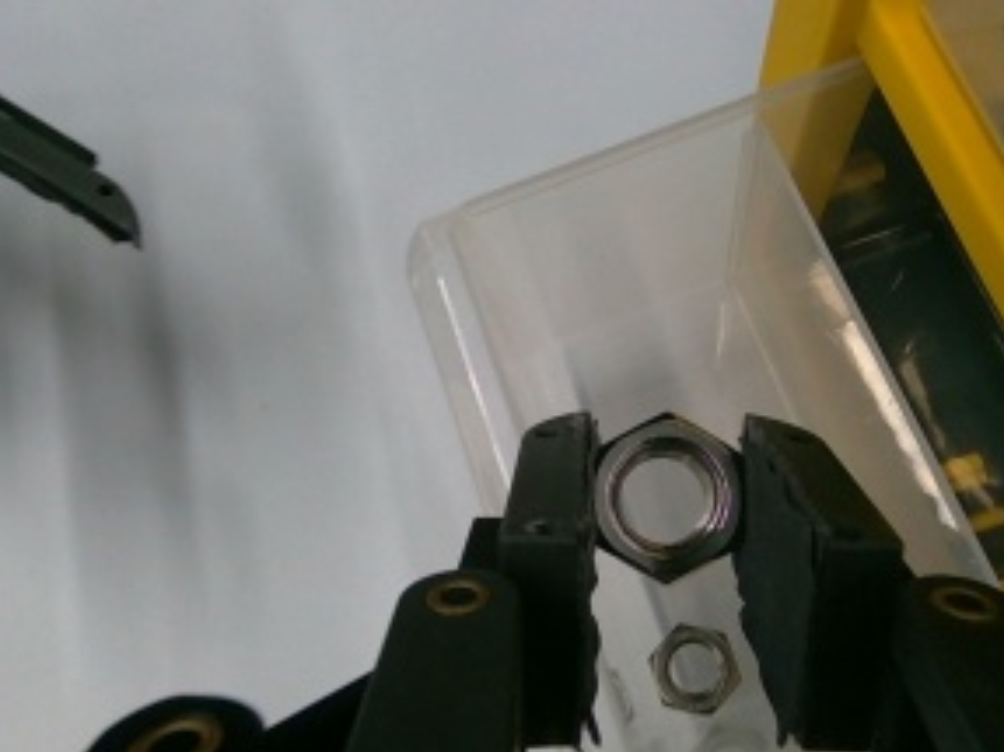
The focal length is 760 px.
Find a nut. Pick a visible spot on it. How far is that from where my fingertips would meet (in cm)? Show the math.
Where the fingertips would meet: pixel (649, 478), depth ≈ 11.2 cm
Nut: pixel (697, 701), depth ≈ 18.3 cm
Ahead = object depth − fingertip depth = 18.3 − 11.2 = 7.1 cm
Right of the fingertips ≈ 1.7 cm
Down from the fingertips ≈ 5.9 cm
Total distance = √(ahead² + right² + down²) = √(7.1² + 1.7² + 5.9²) = 9.4 cm
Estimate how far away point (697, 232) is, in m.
0.20
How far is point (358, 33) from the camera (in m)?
0.30
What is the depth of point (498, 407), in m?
0.15
